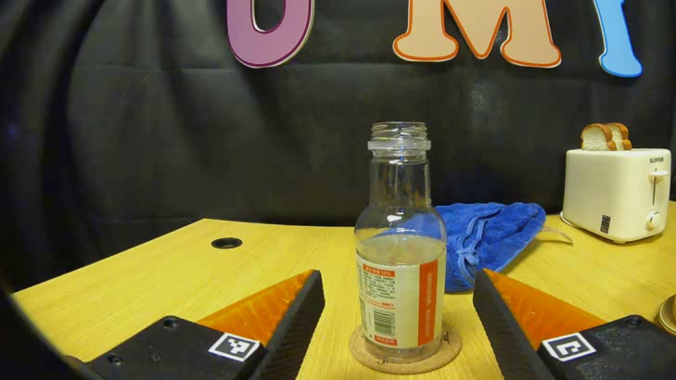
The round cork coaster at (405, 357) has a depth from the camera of 7 in.
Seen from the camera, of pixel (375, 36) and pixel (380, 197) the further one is pixel (375, 36).
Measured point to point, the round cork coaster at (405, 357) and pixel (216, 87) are 22 in apart.
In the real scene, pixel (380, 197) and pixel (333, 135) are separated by 13 in, point to point.
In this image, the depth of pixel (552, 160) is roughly 17 in.
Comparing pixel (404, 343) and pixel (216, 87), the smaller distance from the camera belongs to pixel (404, 343).
